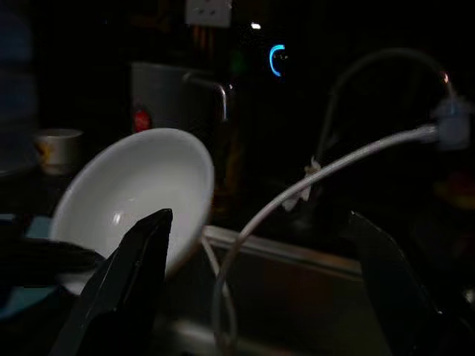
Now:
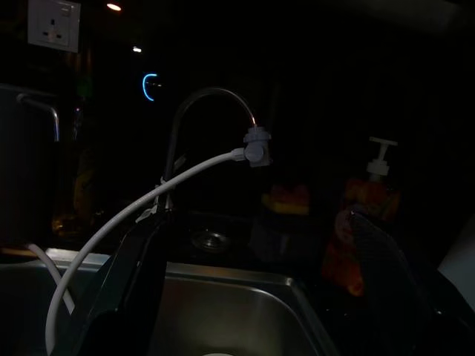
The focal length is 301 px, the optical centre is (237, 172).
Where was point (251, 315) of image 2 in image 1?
hidden
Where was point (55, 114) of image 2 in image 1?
[223, 92]
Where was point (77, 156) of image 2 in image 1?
[230, 135]
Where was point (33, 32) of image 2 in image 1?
[191, 12]
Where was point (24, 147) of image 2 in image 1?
[187, 127]
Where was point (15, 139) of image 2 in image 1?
[179, 118]
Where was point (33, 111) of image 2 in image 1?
[195, 90]
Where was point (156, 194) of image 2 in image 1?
[317, 179]
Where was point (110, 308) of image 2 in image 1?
on the gripper
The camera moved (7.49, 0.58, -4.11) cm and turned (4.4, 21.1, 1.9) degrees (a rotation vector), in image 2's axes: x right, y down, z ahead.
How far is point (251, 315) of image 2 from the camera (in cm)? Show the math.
In image 1: hidden, so can't triangulate
Estimated depth ≈ 51.9 cm
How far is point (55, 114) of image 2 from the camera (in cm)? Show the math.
In image 1: (223, 92)
Lens distortion: small
Corrected for the turn = (223, 92) rotated by (-4.4, -21.1, -1.9) degrees = (103, 113)
Shift in x = 103 - 55 = 48 px
Pixels from centre = 103 - 237 = -134 px
Depth = (focal length · move right - pixels from centre · move ahead) / shift = (301 · 7.49 - (-134) · (-4.11)) / 48 = (2254.49 - 550.74) / 48 = 1703.75 / 48 = 35.5 cm
